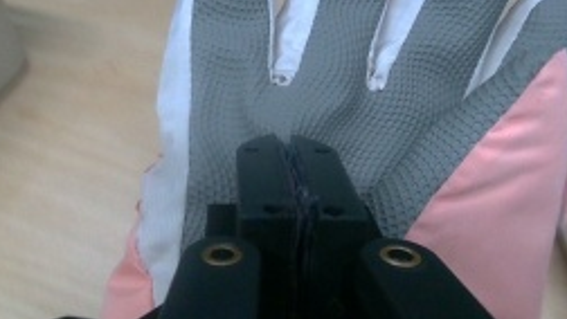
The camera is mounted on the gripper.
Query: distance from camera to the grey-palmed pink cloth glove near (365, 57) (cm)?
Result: 14.2 cm.
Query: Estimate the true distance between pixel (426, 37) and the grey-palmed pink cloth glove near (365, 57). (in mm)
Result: 17 mm.
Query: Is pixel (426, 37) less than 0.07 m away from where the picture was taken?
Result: No.
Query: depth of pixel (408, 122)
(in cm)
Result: 13.7 cm.
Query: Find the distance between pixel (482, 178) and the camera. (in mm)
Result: 115 mm.
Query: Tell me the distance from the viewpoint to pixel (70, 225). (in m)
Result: 0.268 m.
